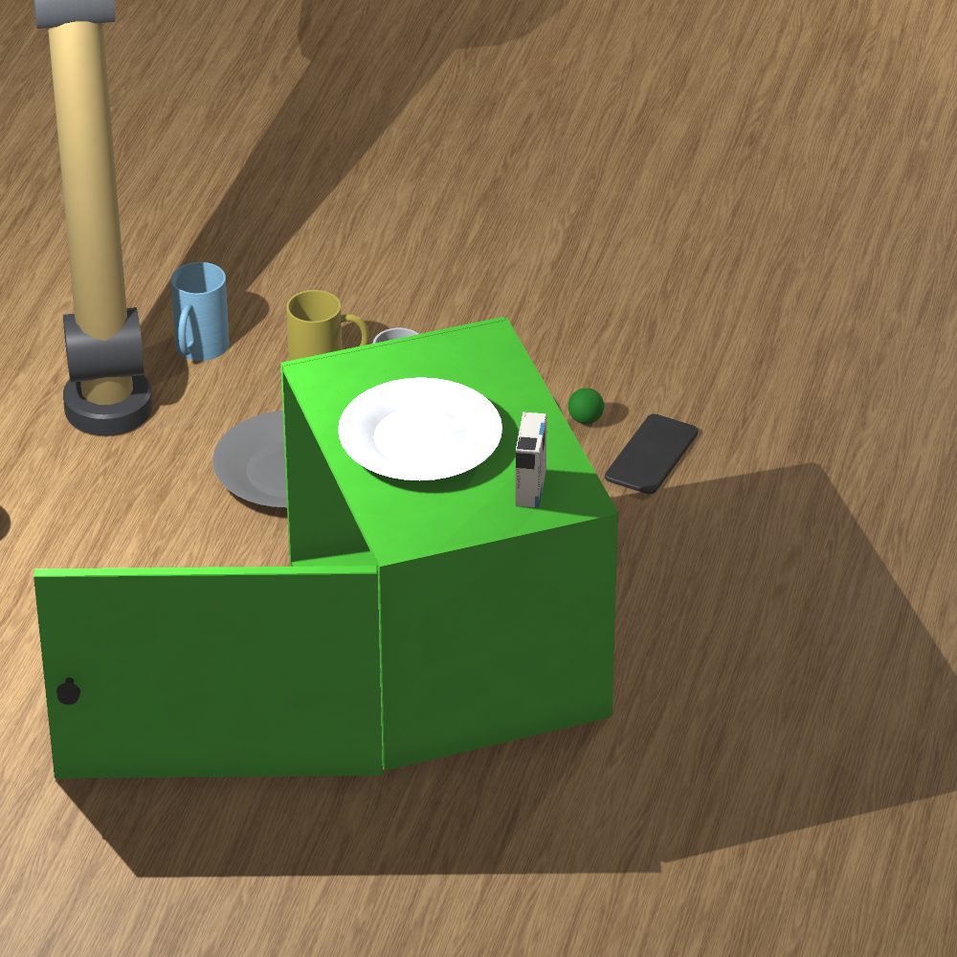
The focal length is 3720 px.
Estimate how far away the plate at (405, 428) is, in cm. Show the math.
Physical size ≈ 19.1 cm
Endpoints: (338, 428), (501, 428)
Size in pixels = 501 − 338 = 163 px
Distance = focal length × physical size ÷ size in pixels = 3720 × 19.1 ÷ 163 = 435.9 cm
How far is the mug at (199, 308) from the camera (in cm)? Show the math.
Physical size ≈ 13.0 cm
Endpoints: (197, 262), (203, 359)
Size in pixels = √((203 − 197)² + (359 − 262)²) = 97 px
Distance = focal length × physical size ÷ size in pixels = 3720 × 13.0 ÷ 97 = 498.6 cm
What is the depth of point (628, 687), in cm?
448.6
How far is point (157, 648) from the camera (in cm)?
423.3
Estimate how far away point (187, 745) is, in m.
4.330
